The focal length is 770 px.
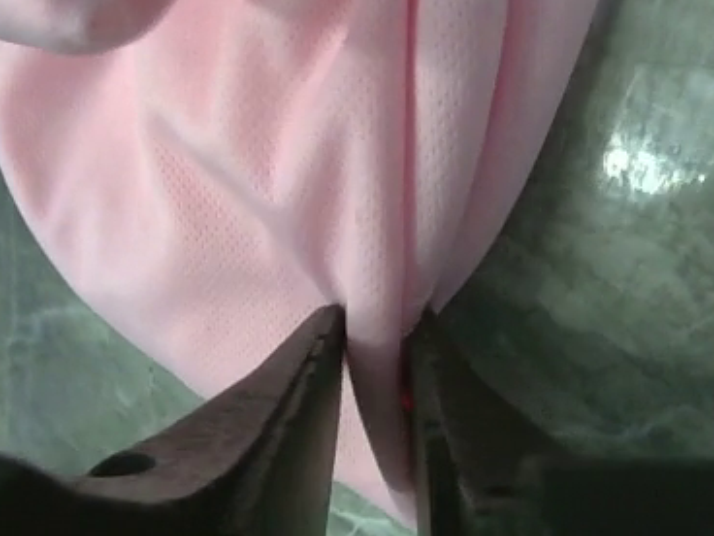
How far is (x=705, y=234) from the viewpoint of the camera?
0.345 feet

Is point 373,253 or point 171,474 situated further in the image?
point 373,253

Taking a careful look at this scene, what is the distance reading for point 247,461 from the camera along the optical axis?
0.251ft

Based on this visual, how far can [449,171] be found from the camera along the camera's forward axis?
118 mm

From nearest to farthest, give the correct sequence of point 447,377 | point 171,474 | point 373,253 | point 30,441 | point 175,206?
point 171,474 → point 447,377 → point 373,253 → point 175,206 → point 30,441

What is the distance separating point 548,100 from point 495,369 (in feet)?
0.18

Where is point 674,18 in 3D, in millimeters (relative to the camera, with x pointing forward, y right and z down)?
(99, 43, -34)

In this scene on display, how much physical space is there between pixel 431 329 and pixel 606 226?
0.03 metres

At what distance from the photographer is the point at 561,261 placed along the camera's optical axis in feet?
0.41

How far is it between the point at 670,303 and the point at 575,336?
20 millimetres

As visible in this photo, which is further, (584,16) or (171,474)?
(584,16)

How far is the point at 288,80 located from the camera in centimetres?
13.0

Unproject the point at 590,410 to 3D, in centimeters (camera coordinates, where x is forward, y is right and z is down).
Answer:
(13.1, 4.0, 2.5)

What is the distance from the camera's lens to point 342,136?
0.406 ft

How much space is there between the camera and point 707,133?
0.329 ft

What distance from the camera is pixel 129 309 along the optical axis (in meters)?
0.18

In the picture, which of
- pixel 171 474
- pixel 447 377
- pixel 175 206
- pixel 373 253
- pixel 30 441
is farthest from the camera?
pixel 30 441

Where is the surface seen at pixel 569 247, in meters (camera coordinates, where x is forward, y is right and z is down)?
(0.124, 0.035, -0.003)

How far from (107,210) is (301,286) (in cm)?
6.0

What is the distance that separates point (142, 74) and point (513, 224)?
0.283ft

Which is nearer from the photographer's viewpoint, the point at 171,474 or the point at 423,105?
the point at 171,474

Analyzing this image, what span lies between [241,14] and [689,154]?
0.251 feet

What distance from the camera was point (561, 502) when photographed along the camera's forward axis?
33mm
